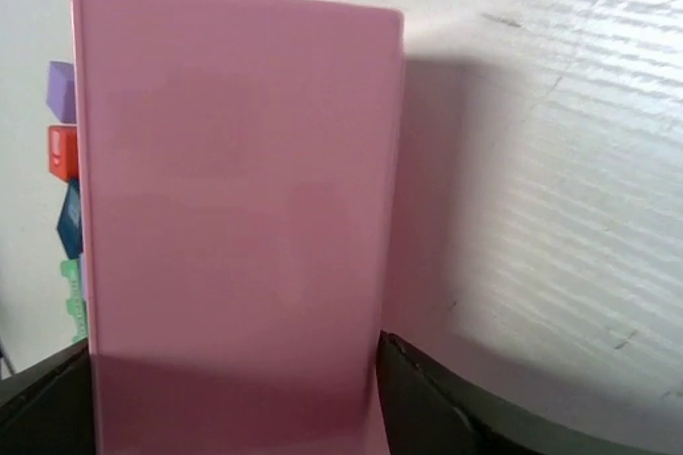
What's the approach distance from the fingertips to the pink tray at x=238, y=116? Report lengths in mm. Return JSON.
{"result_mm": 19}
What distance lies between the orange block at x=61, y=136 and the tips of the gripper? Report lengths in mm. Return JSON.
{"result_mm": 218}
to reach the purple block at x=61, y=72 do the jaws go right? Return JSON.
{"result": false}
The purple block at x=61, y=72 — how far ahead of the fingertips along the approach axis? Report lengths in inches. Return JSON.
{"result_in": 9.1}
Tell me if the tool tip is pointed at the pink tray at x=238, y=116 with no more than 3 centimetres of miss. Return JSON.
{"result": false}
